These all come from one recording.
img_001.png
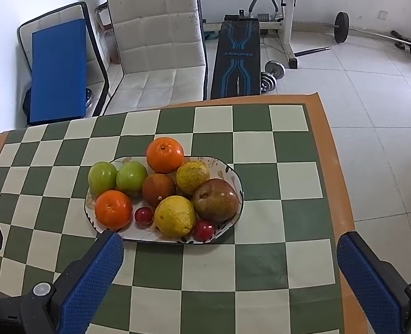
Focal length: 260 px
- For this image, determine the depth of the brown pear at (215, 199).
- approx. 36.6 centimetres
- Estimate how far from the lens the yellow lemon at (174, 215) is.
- approx. 35.7 centimetres
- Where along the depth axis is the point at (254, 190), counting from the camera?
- approx. 43.9 centimetres
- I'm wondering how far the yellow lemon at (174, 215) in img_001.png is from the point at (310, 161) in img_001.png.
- approx. 26.6 centimetres
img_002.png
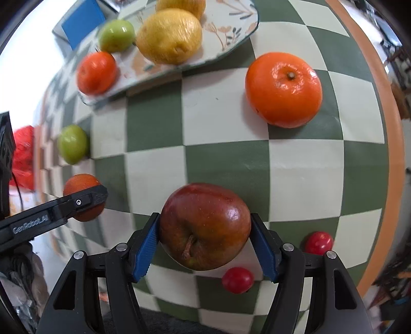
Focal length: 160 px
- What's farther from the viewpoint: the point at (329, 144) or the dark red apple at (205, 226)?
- the point at (329, 144)
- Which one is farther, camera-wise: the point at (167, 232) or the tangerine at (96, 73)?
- the tangerine at (96, 73)
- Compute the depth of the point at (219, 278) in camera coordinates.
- approx. 15.4 centimetres
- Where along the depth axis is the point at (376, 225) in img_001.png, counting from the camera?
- approx. 104.4 centimetres
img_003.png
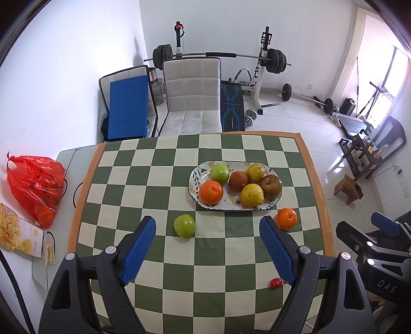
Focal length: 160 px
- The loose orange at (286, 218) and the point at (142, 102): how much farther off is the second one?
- approx. 53.0 centimetres
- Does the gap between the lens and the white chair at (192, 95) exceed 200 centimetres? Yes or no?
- no
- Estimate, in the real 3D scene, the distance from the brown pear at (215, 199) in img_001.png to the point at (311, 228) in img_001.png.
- approx. 16.6 centimetres
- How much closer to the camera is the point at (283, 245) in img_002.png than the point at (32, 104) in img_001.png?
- 90.7 centimetres
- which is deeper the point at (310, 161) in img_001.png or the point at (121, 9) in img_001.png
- the point at (121, 9) in img_001.png
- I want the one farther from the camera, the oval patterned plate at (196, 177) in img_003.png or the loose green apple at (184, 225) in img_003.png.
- the oval patterned plate
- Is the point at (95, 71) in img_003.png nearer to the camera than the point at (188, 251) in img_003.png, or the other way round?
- the point at (188, 251) in img_003.png
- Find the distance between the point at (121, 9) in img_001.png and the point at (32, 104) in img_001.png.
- approx. 56.9 centimetres
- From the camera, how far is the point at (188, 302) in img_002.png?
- approx. 17.3 centimetres
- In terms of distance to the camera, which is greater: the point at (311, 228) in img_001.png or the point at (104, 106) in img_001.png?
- the point at (104, 106) in img_001.png
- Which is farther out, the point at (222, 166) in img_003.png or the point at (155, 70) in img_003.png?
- the point at (155, 70) in img_003.png
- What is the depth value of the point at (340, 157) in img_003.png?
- approx. 145.5 centimetres
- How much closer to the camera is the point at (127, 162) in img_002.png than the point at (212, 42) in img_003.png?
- 127.1 centimetres
